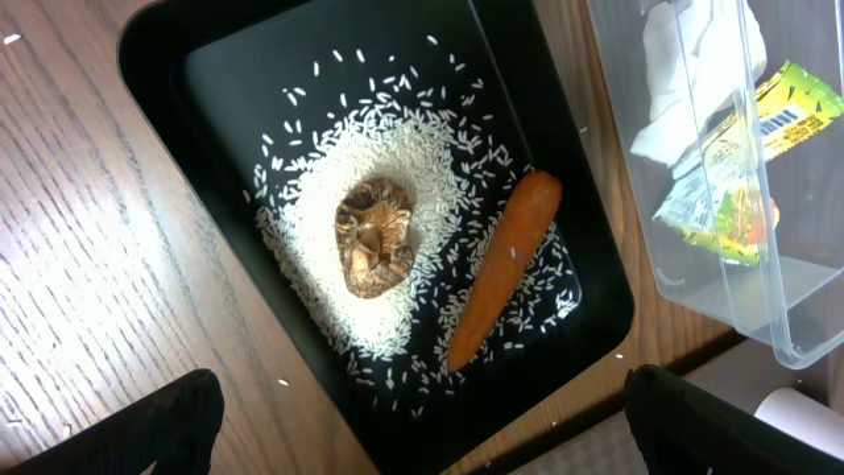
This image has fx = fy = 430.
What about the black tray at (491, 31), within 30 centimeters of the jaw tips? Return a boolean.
True
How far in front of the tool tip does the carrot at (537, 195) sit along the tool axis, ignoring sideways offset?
7 inches in the pointing direction.
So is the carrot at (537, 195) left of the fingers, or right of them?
Confirmed: right.
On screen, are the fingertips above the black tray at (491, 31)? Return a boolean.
False.
